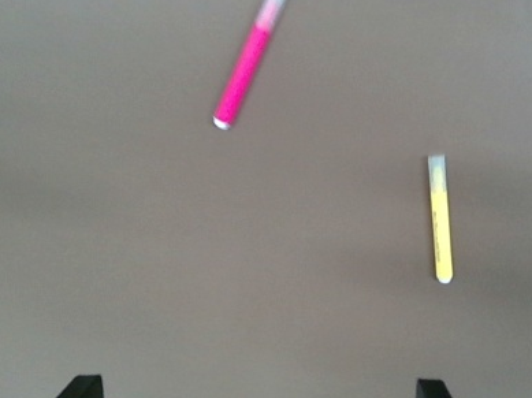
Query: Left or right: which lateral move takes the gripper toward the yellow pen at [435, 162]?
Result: Right.
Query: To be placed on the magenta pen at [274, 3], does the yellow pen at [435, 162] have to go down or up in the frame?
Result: Up.
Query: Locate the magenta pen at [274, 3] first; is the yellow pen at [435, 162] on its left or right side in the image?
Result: Right.
